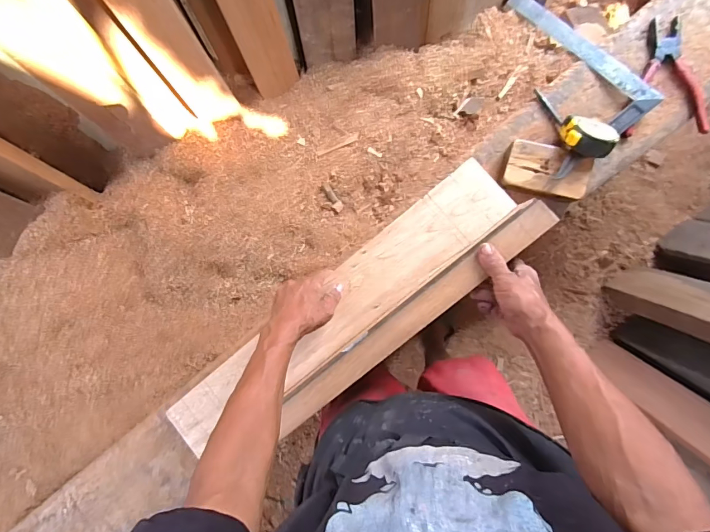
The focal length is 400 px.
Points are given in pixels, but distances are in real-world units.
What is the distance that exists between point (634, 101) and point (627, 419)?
0.498 metres

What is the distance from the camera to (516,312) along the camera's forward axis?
1.818ft

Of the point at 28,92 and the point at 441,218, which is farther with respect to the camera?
the point at 28,92

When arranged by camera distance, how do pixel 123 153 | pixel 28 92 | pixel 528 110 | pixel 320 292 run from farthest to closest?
pixel 123 153, pixel 28 92, pixel 528 110, pixel 320 292

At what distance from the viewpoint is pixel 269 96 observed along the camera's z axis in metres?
0.965

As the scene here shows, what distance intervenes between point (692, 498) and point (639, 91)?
56.8 centimetres

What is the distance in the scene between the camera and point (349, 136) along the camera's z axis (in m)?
0.961

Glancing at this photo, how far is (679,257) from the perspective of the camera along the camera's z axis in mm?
1162

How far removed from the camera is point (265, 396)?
46.8 centimetres

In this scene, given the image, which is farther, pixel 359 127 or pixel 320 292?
pixel 359 127

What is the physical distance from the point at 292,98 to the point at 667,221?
3.572ft

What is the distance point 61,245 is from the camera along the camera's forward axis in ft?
2.704

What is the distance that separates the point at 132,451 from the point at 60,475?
8.65 inches

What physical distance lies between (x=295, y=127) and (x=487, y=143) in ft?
1.548

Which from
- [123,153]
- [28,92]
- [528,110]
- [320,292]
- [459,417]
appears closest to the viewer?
[459,417]

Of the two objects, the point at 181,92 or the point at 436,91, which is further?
the point at 436,91

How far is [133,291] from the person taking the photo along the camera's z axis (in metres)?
0.838

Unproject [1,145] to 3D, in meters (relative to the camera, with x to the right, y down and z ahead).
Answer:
(-0.695, -0.236, 0.711)

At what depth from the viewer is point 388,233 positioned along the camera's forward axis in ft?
2.140

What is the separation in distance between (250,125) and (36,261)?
575 millimetres

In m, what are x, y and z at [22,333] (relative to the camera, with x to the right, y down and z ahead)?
(-0.691, 0.141, 0.756)

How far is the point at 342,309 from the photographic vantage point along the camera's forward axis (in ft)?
2.149

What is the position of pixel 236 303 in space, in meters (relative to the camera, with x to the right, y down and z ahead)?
(-0.281, 0.088, 0.906)
